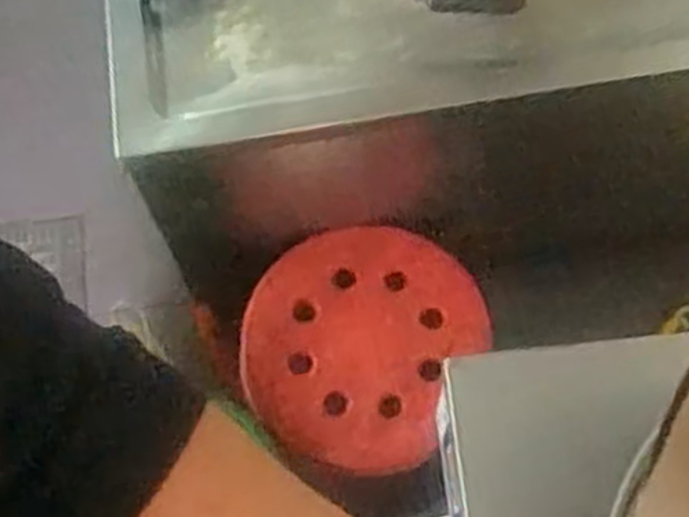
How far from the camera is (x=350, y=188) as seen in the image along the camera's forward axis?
1.17 meters

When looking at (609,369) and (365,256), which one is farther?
(365,256)

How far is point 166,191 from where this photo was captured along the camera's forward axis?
1.10 meters

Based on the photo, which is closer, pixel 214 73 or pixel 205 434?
pixel 205 434

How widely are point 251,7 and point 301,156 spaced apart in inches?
7.42

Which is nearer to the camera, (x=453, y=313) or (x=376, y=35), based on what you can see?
(x=376, y=35)

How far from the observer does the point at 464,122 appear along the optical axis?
3.511 ft

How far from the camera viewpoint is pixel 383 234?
4.107ft

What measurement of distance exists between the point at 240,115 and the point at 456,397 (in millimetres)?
414

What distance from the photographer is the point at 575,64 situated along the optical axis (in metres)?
1.07

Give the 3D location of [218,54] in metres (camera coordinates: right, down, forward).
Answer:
(-0.141, -0.229, 1.092)

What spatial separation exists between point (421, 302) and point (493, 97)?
29.9cm

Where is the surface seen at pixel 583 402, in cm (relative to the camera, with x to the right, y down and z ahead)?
(19.1, 11.5, 78.1)

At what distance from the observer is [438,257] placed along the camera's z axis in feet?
4.09

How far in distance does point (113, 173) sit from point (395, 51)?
778 mm

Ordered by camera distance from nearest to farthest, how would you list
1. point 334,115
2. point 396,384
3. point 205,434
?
point 205,434 < point 334,115 < point 396,384

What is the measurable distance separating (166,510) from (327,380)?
2.574ft

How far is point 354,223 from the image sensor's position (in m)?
1.24

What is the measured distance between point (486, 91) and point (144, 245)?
874 mm

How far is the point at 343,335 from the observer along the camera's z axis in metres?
1.22

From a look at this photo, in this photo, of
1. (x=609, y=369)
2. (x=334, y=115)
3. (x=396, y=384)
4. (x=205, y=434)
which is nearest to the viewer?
(x=205, y=434)

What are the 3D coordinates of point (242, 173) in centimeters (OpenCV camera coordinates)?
(-11.4, -9.5, 109.2)

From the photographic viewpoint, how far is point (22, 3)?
5.870 feet
